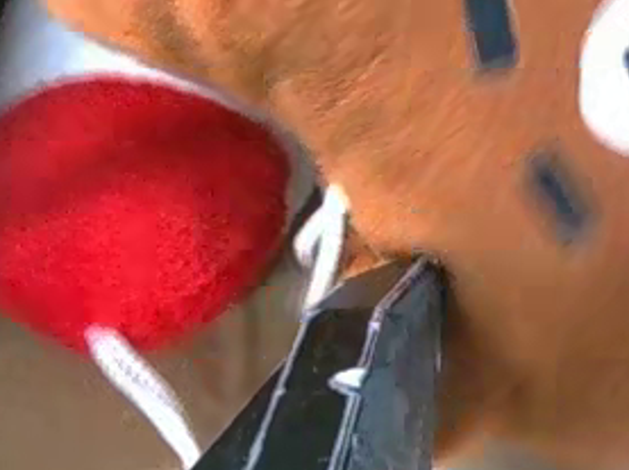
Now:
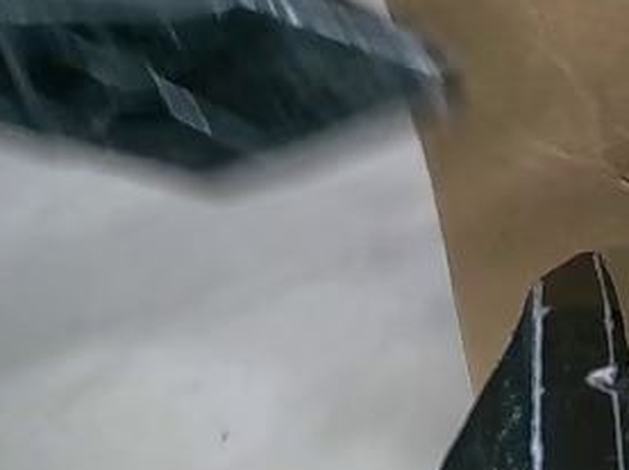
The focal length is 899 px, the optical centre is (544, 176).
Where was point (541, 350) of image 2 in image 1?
on the gripper
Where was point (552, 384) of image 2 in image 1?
on the gripper
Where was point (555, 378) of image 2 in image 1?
on the gripper
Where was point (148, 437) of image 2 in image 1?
out of view
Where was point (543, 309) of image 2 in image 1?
on the gripper
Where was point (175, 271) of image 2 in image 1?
out of view
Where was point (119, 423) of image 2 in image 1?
out of view
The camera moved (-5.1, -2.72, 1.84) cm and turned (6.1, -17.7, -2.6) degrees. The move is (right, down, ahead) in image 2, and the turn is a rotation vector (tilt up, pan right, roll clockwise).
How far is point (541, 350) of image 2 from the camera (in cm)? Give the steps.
Match in image 1: it moves with the camera, so can't triangulate
Estimated depth ≈ 7.4 cm
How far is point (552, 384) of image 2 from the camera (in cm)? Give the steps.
Match in image 1: it moves with the camera, so can't triangulate
Estimated depth ≈ 7.0 cm
